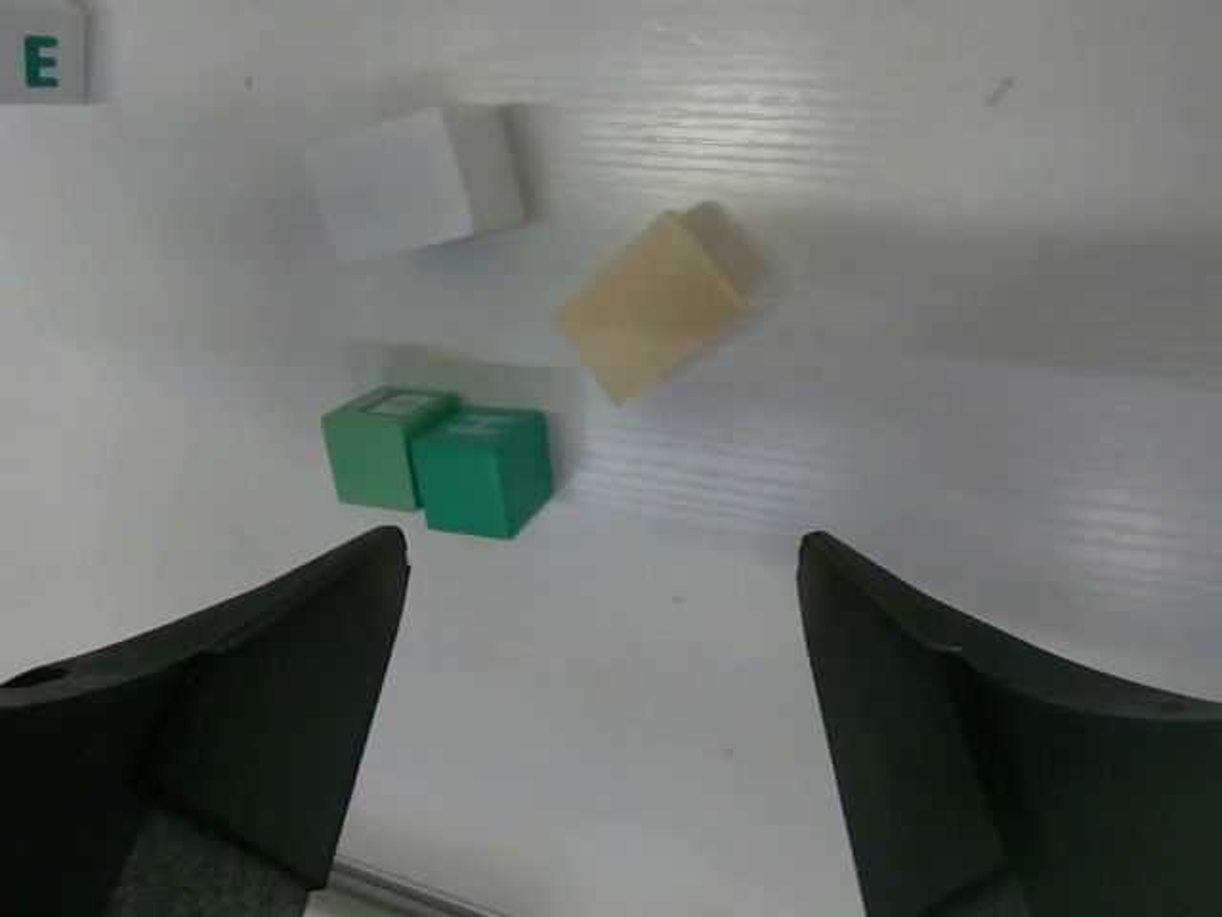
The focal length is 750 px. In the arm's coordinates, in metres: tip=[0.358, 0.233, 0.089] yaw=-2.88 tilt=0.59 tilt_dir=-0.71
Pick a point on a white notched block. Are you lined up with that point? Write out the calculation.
White notched block: at (422, 180)
Spot straight below the gripper: (701, 429)
Offset right in the image: about -0.063 m
Offset up in the image: about 0.067 m
Image right, in the arm's axes = (cos(yaw), sin(yaw)) = (cos(-2.88), sin(-2.88)) = (-0.966, -0.259)
Image up, in the arm's axes = (-sin(yaw), cos(yaw)) = (0.259, -0.966)
Move = offset right * image right + offset up * image up = -0.063 * (-0.966, -0.259) + 0.067 * (0.259, -0.966) = (0.078, -0.048) m
New position = tip + move = (0.358, 0.233) + (0.078, -0.048) = (0.436, 0.185) m
Distance to move = sqrt(0.078^2 + (-0.048)^2) = 0.092 m
Lined up (within 0.02 m)? 0.092 >= 0.02, so no
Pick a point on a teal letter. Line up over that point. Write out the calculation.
Teal letter: at (41, 62)
Spot straight below the gripper: (701, 429)
Offset right in the image: about -0.205 m
Offset up in the image: about 0.097 m
Image right, in the arm's axes = (cos(yaw), sin(yaw)) = (cos(-2.88), sin(-2.88)) = (-0.966, -0.259)
Image up, in the arm's axes = (-sin(yaw), cos(yaw)) = (0.259, -0.966)
Move = offset right * image right + offset up * image up = -0.205 * (-0.966, -0.259) + 0.097 * (0.259, -0.966) = (0.223, -0.041) m
New position = tip + move = (0.358, 0.233) + (0.223, -0.041) = (0.581, 0.192) m
Distance to move = sqrt(0.223^2 + (-0.041)^2) = 0.227 m
Lined up before the move (within 0.02 m)? 0.227 >= 0.02, so no
